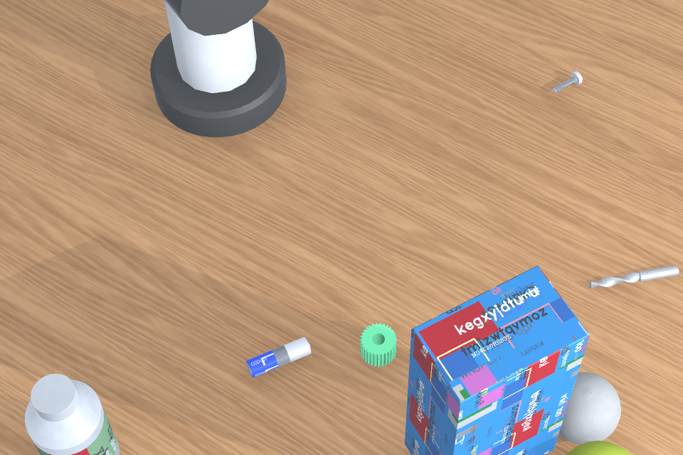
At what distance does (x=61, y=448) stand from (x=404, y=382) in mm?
267

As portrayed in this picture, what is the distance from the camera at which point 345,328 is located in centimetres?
100.0

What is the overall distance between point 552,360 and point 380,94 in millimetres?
408

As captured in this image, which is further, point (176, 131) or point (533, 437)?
point (176, 131)

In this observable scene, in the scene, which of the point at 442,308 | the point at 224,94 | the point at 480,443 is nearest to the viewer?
the point at 480,443

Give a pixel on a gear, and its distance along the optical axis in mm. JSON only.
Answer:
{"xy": [378, 345], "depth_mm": 968}

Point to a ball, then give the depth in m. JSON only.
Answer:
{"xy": [590, 410], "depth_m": 0.903}

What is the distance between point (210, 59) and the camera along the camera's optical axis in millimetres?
1050

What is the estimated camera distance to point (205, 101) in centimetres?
108.2

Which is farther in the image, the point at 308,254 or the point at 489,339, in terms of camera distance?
the point at 308,254

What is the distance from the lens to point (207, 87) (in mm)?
1082

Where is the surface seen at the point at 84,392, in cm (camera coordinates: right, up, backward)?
(-18.0, -11.6, -87.7)

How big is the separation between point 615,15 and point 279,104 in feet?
1.079

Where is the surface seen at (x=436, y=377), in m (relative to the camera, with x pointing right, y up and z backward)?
(0.059, -0.094, -0.785)

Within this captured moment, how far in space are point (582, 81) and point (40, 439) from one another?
56.8 cm

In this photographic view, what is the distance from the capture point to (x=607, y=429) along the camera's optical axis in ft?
2.985

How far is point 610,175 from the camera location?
1.075m

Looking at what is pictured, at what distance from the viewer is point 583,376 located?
920 millimetres

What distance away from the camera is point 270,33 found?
3.689 feet
